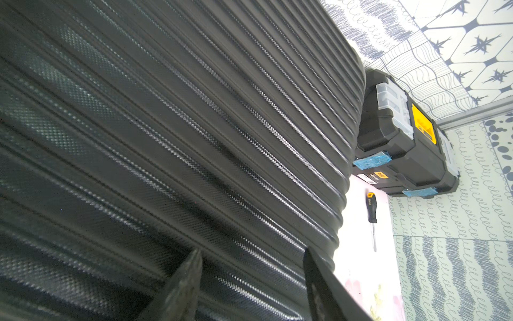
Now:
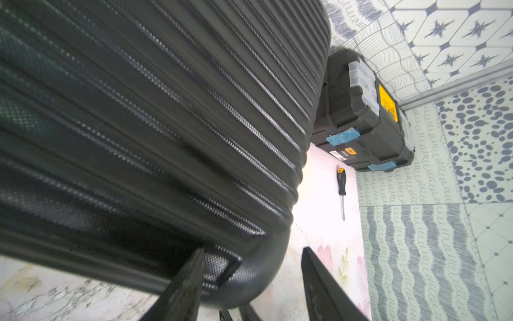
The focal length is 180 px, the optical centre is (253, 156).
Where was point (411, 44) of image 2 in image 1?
[449, 61]
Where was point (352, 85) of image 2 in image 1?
[380, 107]
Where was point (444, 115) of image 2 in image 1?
[496, 136]
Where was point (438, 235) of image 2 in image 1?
[498, 279]
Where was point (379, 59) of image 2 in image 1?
[411, 78]
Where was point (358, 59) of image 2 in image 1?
[387, 80]
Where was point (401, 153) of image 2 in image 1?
[443, 179]
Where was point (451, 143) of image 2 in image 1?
[507, 168]
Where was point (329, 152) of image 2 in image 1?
[357, 176]
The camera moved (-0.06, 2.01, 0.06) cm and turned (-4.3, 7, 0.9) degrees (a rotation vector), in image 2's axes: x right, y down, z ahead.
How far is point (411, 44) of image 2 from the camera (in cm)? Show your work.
In image 1: (449, 61)
Lens distortion: small, but non-square pixels can throw off triangulation
Depth by eye ~ 47.2 cm
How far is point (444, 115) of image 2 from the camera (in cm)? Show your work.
In image 1: (496, 136)
Lens distortion: small
With the camera's turn undone = (496, 136) rotated by (4.3, -7, -0.9) degrees = (444, 123)
Parallax in y = 123 - 115 = 8 px, too small to triangulate
Depth by eye ~ 59.4 cm
